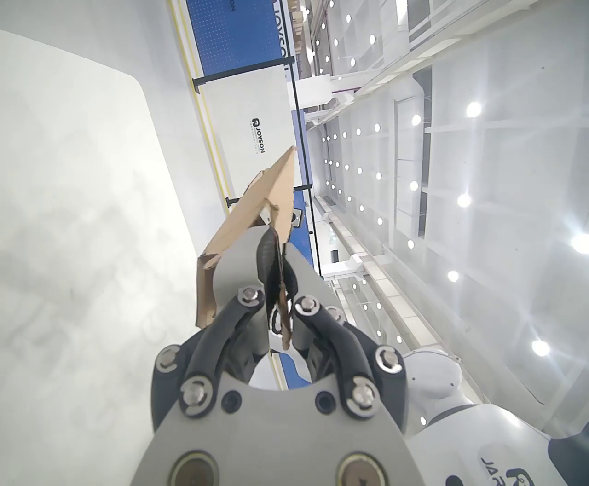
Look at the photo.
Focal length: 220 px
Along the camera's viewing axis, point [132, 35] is 1.41 m out.
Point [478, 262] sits 4.05 m from the camera.
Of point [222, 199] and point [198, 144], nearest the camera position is point [198, 144].
